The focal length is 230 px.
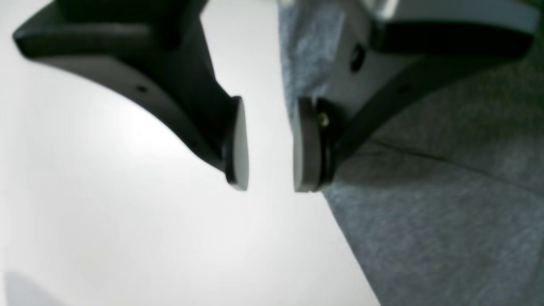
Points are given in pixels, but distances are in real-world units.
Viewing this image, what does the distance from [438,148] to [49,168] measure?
32.4 centimetres

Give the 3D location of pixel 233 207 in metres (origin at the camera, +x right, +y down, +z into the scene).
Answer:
(-0.031, 0.045, 0.188)

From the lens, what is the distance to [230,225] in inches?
7.48

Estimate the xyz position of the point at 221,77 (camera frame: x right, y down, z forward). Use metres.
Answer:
(-0.040, -0.061, 0.183)

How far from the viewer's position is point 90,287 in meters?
0.209

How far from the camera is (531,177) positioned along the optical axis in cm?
14.4

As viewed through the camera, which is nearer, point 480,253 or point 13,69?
point 480,253

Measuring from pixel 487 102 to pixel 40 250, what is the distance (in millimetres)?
389

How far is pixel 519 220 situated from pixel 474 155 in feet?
0.179

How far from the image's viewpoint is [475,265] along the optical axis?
156 mm

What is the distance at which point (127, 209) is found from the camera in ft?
0.663

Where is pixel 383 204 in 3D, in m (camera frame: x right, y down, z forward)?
(0.080, 0.037, 0.162)

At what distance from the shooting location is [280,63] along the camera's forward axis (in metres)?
0.171

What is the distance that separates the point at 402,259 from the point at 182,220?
0.175 m

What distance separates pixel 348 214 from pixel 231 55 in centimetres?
15.3

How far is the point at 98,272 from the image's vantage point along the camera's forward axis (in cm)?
20.7

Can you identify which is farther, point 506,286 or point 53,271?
point 53,271

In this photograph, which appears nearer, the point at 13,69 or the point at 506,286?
the point at 506,286

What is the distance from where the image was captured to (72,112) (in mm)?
207

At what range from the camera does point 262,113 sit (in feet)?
0.586

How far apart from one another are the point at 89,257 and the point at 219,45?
0.723 ft
